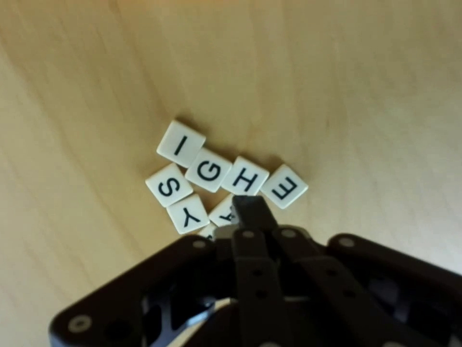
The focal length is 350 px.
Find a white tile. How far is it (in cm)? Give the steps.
Location: (284, 187)
Edge pixels: (271, 175), (295, 199)
Size in the image = √((295 − 271)² + (199 − 175)²) = 34 px
Actual size ≈ 1.8 cm
Distance = focal length × actual size ÷ size in the image = 350 × 1.8 ÷ 34 = 18.5 cm
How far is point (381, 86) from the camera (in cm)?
16.6
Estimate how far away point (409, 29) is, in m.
0.156
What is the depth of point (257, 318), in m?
0.079
